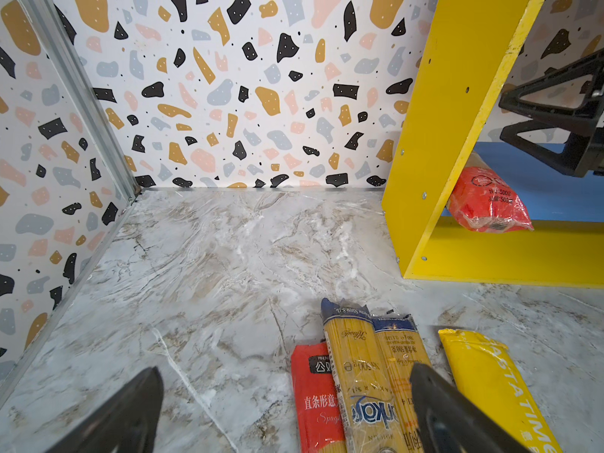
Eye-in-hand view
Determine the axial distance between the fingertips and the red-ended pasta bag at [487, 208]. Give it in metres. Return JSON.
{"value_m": 0.207}
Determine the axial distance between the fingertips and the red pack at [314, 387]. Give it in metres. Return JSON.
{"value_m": 0.132}
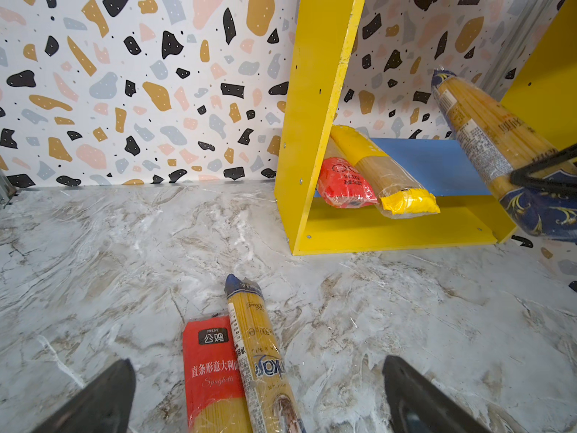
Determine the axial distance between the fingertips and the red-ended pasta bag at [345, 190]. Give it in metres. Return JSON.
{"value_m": 0.275}
